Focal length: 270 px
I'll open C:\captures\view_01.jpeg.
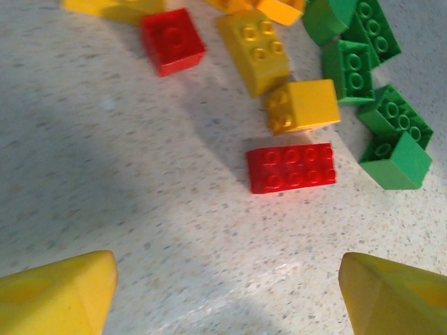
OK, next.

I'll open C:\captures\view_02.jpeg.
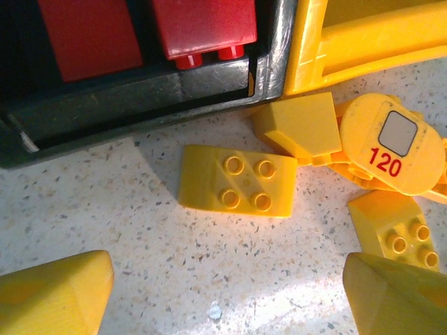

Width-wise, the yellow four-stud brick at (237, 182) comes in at 3.1 centimetres.
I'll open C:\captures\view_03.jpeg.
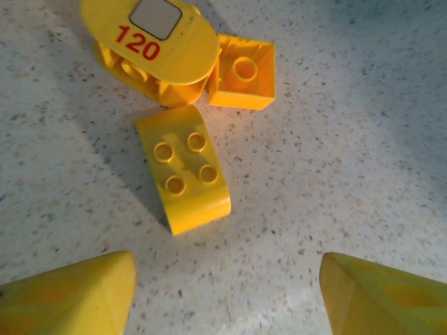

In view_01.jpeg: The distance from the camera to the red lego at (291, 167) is 19.2 centimetres.
